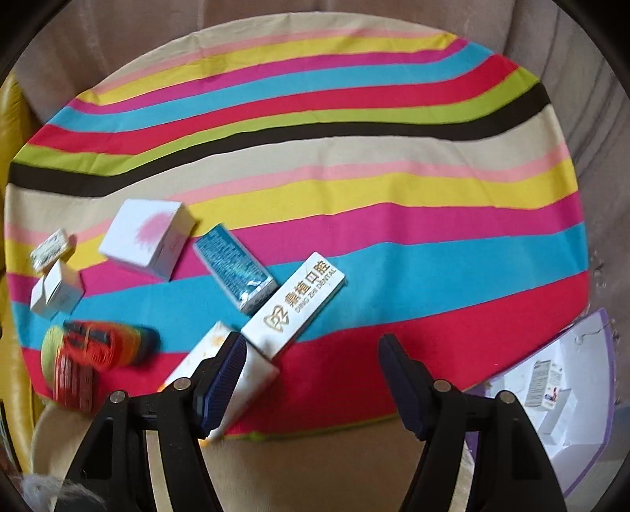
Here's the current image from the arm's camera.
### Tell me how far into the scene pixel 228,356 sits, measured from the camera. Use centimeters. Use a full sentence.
Pixel 228,356 has a depth from the camera of 9.2 cm.

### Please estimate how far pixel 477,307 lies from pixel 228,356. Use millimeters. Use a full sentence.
The distance from pixel 477,307 to pixel 228,356 is 193 mm.

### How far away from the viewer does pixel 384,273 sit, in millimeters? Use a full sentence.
The camera sees pixel 384,273 at a depth of 182 mm.

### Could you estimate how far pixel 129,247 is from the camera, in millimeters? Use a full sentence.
Seen from the camera, pixel 129,247 lies at a depth of 169 mm.

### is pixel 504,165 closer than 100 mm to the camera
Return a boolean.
false

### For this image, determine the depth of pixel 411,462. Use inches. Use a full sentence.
Pixel 411,462 has a depth from the camera of 4.7 in.

